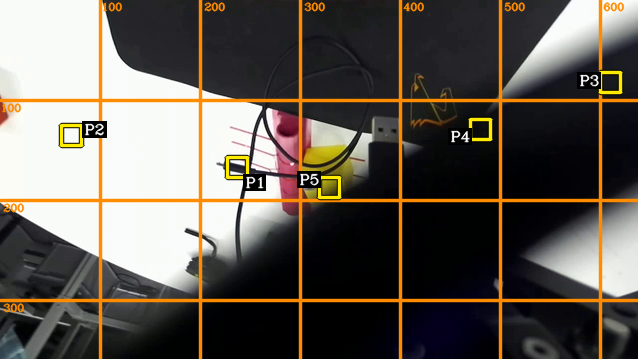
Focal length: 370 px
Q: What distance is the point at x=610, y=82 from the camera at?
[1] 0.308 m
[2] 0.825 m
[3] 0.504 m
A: 1
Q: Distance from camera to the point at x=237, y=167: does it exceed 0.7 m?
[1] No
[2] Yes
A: 1
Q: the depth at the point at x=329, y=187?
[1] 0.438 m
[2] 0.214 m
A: 1
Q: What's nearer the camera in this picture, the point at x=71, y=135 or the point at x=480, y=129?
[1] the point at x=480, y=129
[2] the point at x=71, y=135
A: 1
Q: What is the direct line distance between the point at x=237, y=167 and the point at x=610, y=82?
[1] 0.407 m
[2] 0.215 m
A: 1
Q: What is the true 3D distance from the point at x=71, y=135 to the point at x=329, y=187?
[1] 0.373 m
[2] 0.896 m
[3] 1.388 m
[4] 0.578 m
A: 1
